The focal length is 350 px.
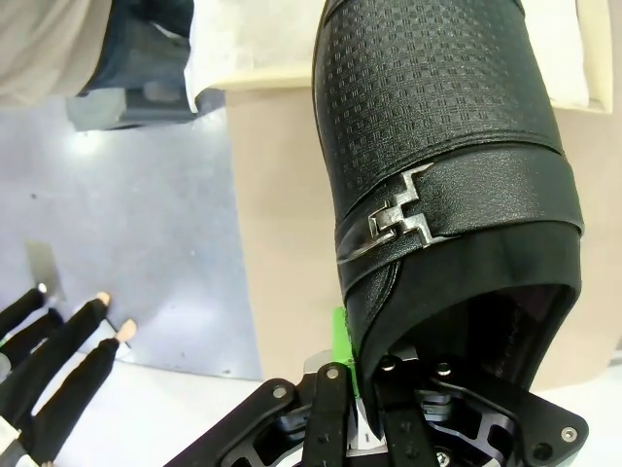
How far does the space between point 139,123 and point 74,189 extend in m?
0.745

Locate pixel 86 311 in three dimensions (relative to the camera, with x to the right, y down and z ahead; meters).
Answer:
(-1.187, 0.312, 1.505)

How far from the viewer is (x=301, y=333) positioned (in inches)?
17.97

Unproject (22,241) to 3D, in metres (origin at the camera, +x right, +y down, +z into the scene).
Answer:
(-1.746, -0.052, 1.542)

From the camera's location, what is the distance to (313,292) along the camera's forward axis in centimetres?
43.1

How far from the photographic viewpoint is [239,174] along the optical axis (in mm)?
381

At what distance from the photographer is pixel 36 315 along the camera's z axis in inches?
67.68

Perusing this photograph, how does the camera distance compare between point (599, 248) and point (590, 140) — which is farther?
point (599, 248)

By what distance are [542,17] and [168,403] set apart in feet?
7.255

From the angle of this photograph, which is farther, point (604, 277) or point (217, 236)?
point (217, 236)

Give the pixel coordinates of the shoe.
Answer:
(437,146)

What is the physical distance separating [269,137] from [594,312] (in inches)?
20.10

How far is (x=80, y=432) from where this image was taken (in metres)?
2.094

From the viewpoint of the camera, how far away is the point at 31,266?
5.254 feet

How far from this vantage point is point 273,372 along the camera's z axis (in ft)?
1.610

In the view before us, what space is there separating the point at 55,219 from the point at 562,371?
2.061 meters

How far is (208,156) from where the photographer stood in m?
1.264

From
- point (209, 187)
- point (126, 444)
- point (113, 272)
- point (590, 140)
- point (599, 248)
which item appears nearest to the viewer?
point (590, 140)
